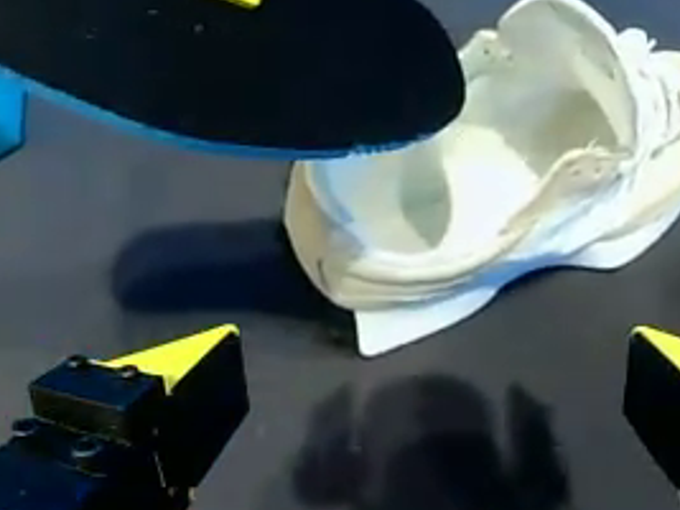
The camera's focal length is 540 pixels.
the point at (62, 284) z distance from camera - 35.3cm
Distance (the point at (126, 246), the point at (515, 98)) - 27.2cm
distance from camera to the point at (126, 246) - 35.7cm
